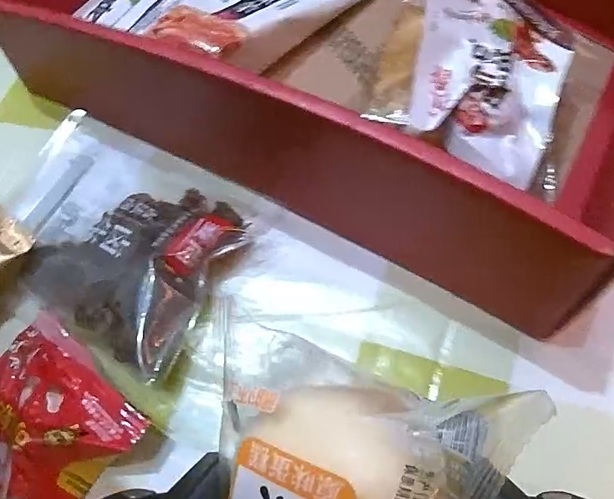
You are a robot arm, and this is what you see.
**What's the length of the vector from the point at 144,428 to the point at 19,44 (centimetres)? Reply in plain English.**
The point at 144,428 and the point at 19,44 are 17.9 centimetres apart.

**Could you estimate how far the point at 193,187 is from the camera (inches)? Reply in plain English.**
The depth of the point at 193,187 is 8.9 inches.

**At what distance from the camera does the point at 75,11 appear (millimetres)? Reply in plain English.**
The point at 75,11 has a depth from the camera of 263 millimetres.

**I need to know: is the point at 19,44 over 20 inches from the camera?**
Nope

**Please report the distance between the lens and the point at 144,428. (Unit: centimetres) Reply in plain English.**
Relative to the camera, the point at 144,428 sits at a depth of 17.0 centimetres.

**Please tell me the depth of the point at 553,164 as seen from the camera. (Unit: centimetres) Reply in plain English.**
The estimated depth of the point at 553,164 from the camera is 21.5 centimetres.

